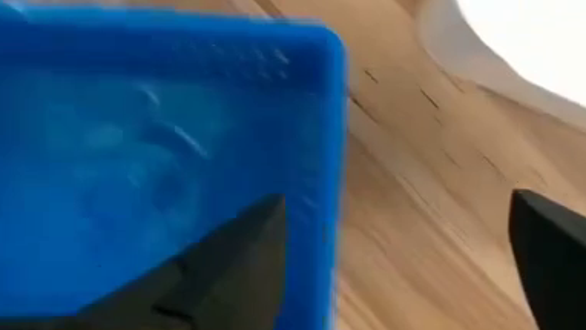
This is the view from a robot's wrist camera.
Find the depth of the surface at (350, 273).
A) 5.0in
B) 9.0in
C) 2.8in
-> B
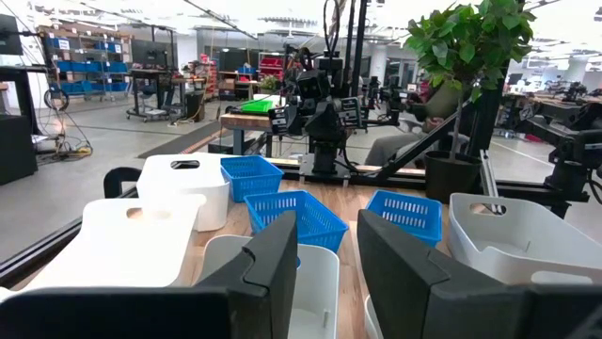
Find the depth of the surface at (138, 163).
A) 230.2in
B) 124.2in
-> B
